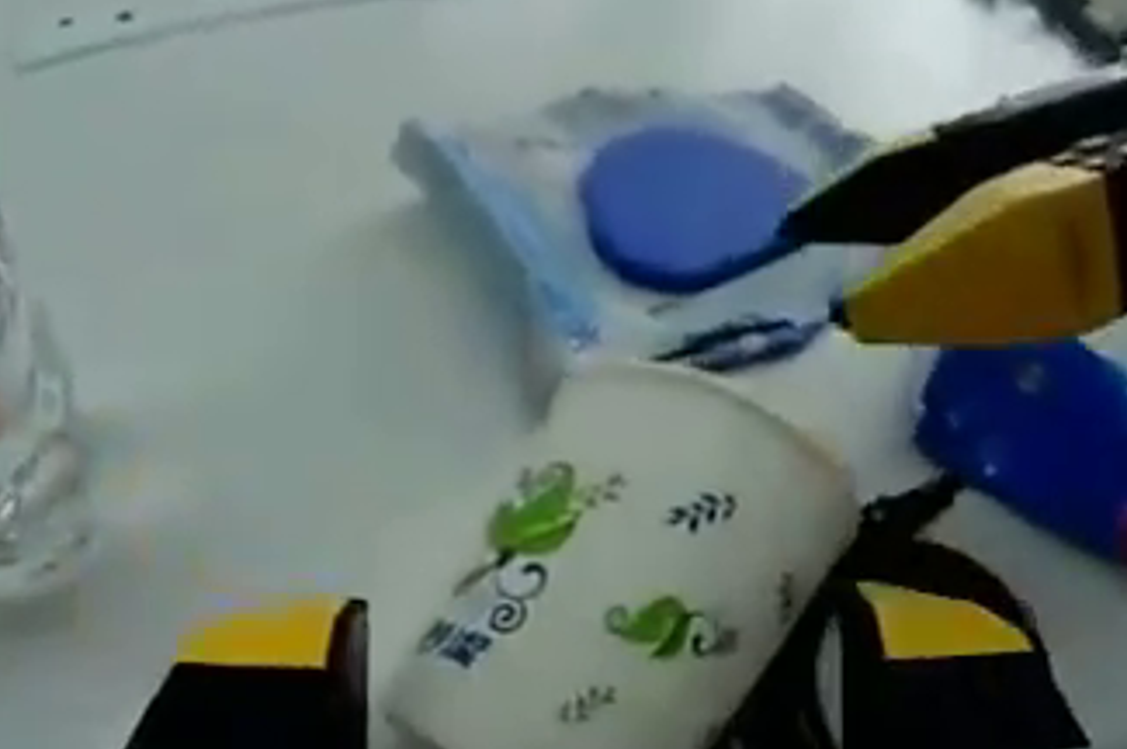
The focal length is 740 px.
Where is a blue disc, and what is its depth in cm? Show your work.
Position in the image: (684, 206)
Edges: (585, 176), (778, 244)
Size in the image = √((778 - 585)² + (244 - 176)²) = 205 px
Real size ≈ 7.6 cm
Distance = focal length × real size / size in the image = 740 × 7.6 / 205 = 27.4 cm
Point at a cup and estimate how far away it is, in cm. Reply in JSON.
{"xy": [667, 525], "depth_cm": 11.8}
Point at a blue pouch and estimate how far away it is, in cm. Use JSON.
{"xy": [1076, 438], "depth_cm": 22.7}
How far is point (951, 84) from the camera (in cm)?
49.0
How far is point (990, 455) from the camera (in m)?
0.22
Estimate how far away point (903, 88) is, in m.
0.45
